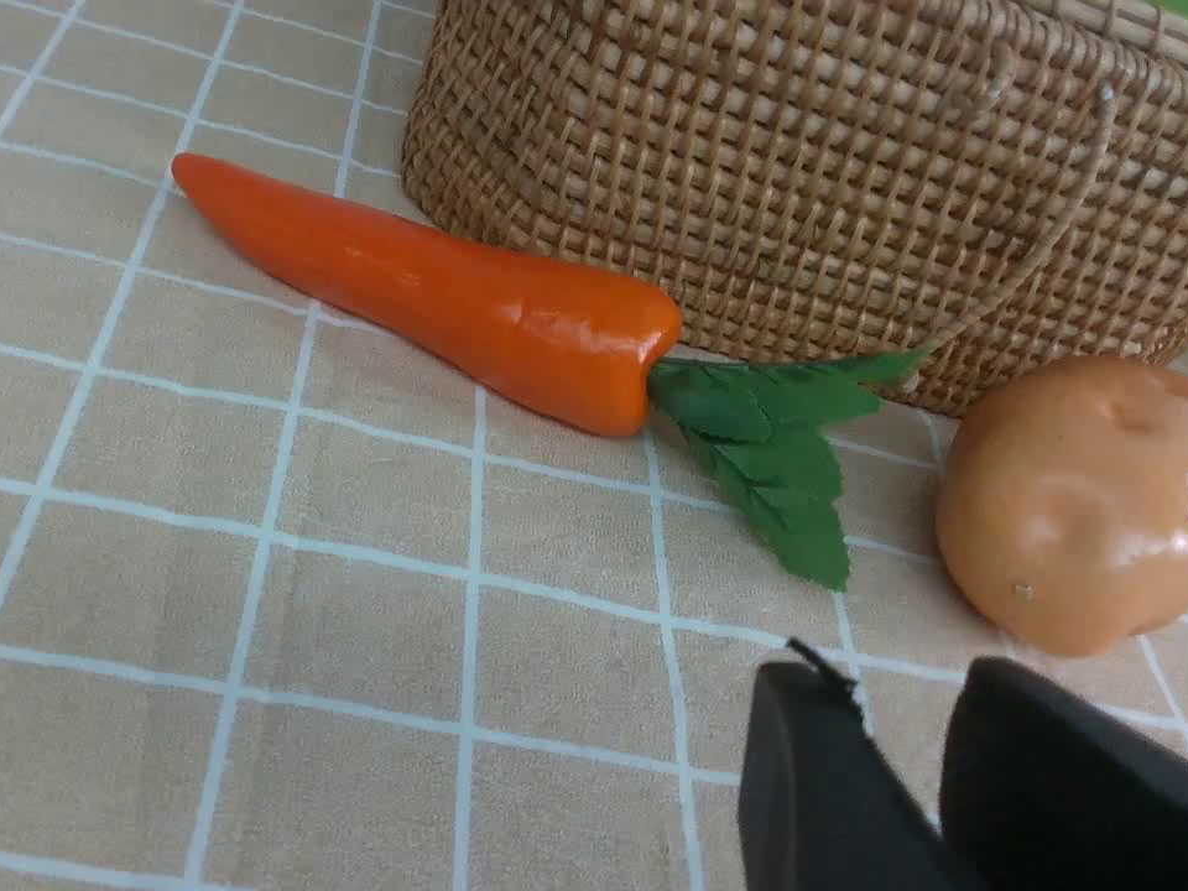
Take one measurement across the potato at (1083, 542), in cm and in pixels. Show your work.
Actual size ≈ 8.3 cm
Opposite edges: (1072, 656), (1102, 357)
Apparent size = √((1102 − 1072)² + (656 − 357)²) = 301 px
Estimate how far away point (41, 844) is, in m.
0.192
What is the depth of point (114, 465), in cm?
25.5
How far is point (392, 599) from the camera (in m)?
0.254
